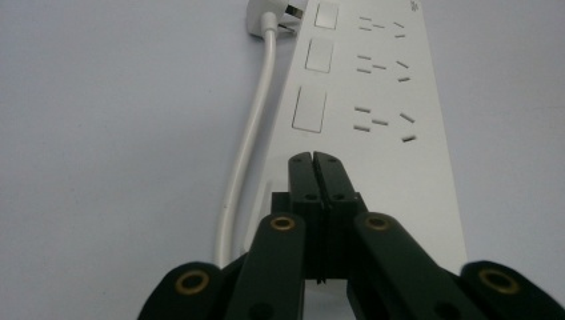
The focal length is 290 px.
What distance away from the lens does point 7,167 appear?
0.458 ft

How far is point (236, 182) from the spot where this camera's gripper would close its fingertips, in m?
0.040

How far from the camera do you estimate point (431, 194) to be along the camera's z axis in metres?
0.123

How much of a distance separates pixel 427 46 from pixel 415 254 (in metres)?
0.171

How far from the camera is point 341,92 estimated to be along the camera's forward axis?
15.4 centimetres

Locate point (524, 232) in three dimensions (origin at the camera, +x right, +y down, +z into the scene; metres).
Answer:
(0.122, 0.036, 0.144)

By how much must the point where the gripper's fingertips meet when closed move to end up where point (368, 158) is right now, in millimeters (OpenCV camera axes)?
(29, -8, 18)

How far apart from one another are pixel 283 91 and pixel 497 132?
0.463ft

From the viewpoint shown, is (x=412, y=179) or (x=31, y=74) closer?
(x=412, y=179)

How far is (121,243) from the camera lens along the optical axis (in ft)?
0.406

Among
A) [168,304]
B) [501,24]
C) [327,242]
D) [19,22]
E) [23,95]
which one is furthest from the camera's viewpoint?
[501,24]

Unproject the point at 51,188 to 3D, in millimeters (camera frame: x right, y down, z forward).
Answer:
(-109, 13, 135)

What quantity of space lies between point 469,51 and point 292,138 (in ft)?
0.633

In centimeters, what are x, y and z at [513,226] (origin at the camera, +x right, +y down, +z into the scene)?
(11.7, 3.3, 14.6)

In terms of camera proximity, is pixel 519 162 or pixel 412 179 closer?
pixel 412 179

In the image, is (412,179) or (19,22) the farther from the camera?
(19,22)

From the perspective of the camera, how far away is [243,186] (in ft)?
0.472

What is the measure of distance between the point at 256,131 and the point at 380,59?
0.088 metres

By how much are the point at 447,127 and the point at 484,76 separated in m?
0.071

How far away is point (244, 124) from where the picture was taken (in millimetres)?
167

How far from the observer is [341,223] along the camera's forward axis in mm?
77

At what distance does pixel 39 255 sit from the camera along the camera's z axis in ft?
0.388

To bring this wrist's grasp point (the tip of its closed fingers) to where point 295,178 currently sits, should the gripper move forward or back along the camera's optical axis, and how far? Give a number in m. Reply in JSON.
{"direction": "back", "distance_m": 0.026}

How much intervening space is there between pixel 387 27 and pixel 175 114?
149mm

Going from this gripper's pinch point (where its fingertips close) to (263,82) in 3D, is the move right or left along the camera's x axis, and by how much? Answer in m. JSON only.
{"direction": "left", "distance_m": 0.021}

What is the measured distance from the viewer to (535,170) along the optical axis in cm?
16.8

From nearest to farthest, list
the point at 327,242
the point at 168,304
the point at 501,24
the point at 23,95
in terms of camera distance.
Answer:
1. the point at 168,304
2. the point at 327,242
3. the point at 23,95
4. the point at 501,24
